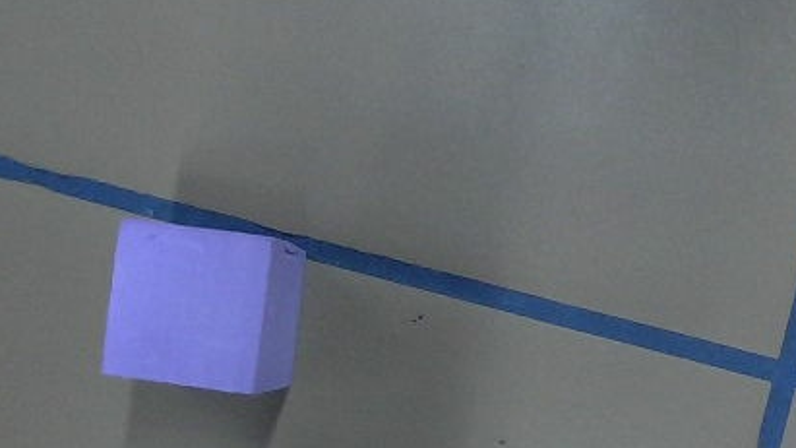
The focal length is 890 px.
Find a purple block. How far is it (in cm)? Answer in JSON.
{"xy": [204, 309], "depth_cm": 33.9}
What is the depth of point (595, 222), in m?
0.393
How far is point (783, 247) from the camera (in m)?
0.389
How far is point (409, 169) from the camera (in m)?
0.398
